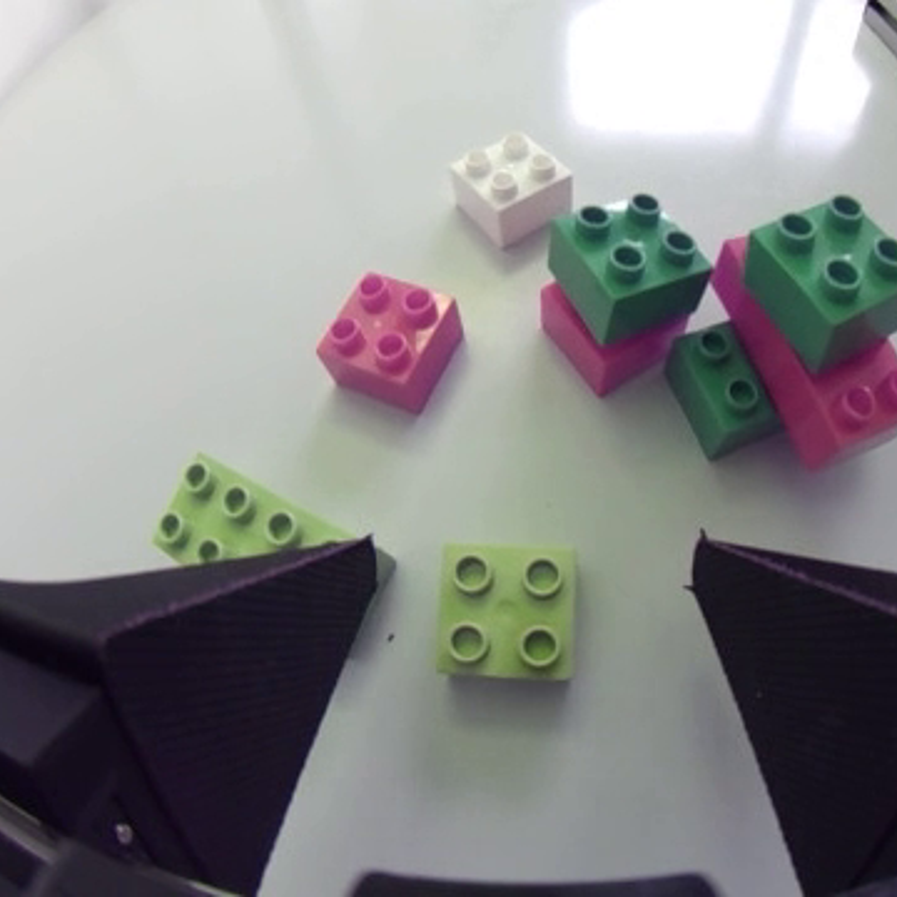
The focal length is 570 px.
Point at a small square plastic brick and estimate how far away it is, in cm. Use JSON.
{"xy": [512, 611], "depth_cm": 12.0}
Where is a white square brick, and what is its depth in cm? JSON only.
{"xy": [509, 185], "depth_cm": 17.5}
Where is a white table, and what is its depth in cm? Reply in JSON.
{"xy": [61, 250], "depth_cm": 21.4}
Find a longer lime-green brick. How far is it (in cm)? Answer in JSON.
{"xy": [245, 519], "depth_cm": 13.0}
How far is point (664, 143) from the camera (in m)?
0.216
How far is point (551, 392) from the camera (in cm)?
16.7
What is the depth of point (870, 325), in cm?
10.7
